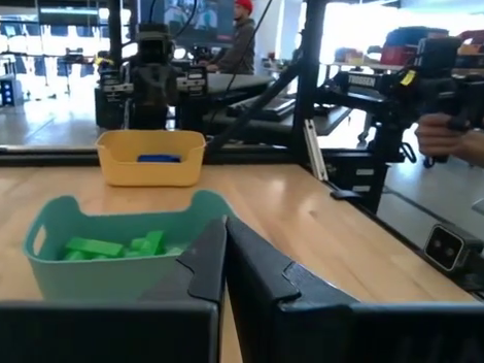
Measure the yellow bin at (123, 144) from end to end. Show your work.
Real size ≈ 18.7 cm
Edge pixels: (99, 158), (202, 158)
Apparent size = 202 − 99 = 103 px
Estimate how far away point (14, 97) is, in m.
4.639
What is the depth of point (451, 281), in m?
0.384
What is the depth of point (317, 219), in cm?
52.2
